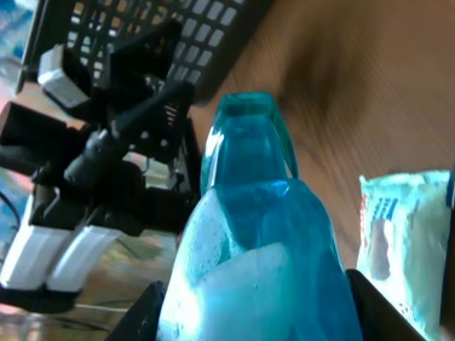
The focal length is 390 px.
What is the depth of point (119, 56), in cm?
41.1
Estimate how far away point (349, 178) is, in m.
0.37
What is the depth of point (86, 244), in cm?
52.3
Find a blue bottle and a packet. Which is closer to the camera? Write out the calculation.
Blue bottle: pixel (258, 325), depth ≈ 6.5 cm
Packet: pixel (403, 213), depth ≈ 27.2 cm
Depths: 6.5 < 27.2
Closer to the camera: blue bottle
